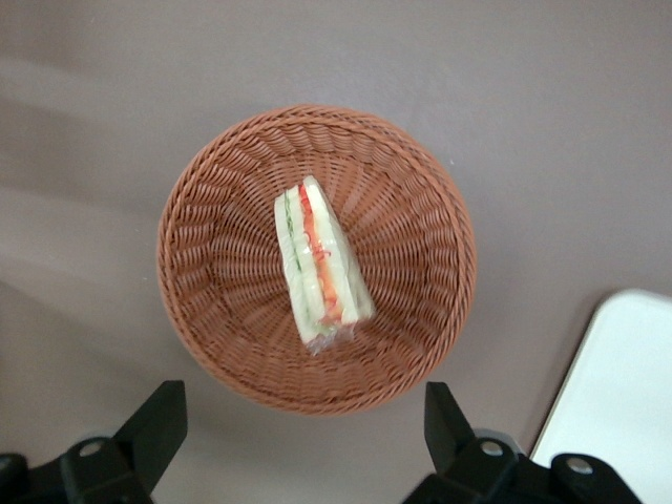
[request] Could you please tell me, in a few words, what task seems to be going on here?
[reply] Picking or placing a sandwich
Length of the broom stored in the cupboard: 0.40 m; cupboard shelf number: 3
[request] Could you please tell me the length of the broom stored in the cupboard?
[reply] The broom stored in the cupboard is 0.40 m long.
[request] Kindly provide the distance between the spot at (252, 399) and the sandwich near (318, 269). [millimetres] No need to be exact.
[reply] 172
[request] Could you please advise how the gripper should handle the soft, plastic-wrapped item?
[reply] Grip it gently from its two long sides so that it isn't squashed.
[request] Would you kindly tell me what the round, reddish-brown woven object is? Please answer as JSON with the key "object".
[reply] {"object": "wicker basket"}
